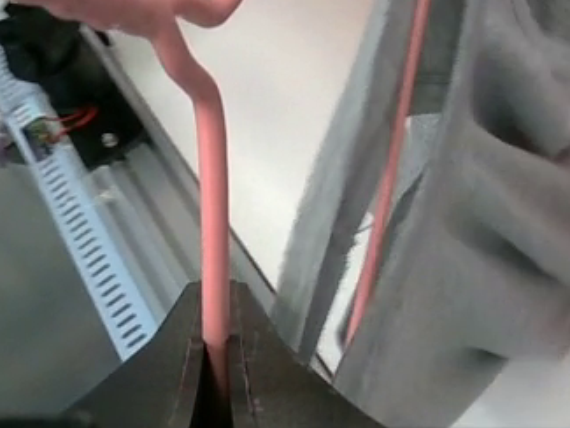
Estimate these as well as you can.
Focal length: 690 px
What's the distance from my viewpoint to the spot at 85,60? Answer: 63.4 centimetres
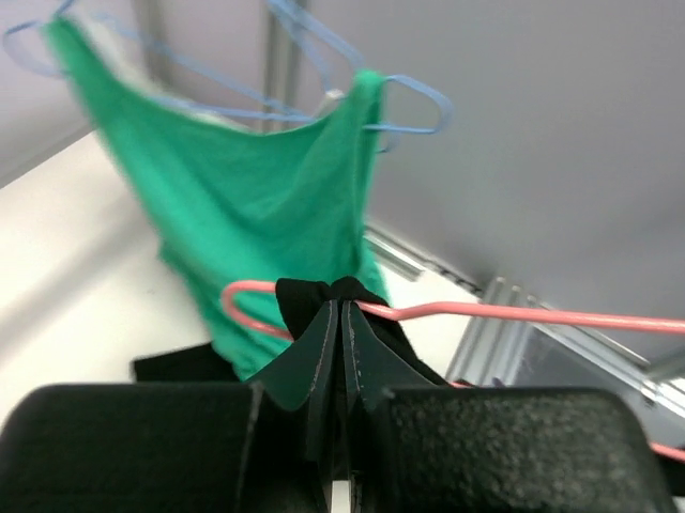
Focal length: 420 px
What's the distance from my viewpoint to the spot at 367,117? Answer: 33.3 centimetres
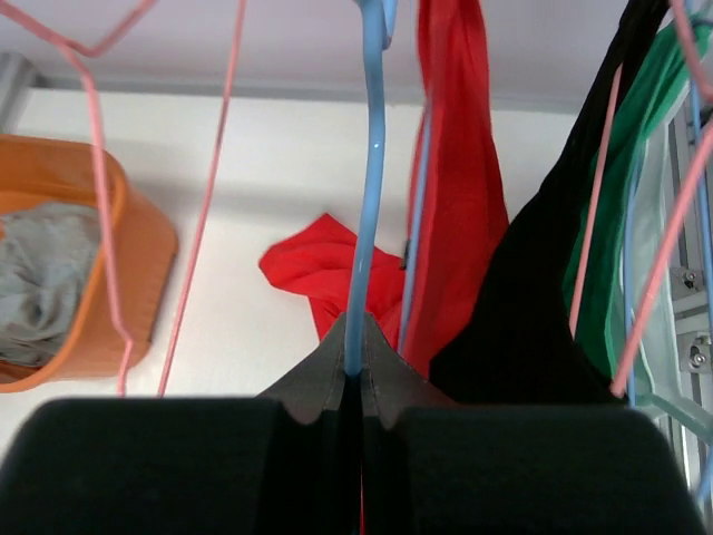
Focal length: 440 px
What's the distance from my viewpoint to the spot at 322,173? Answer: 63.7 centimetres
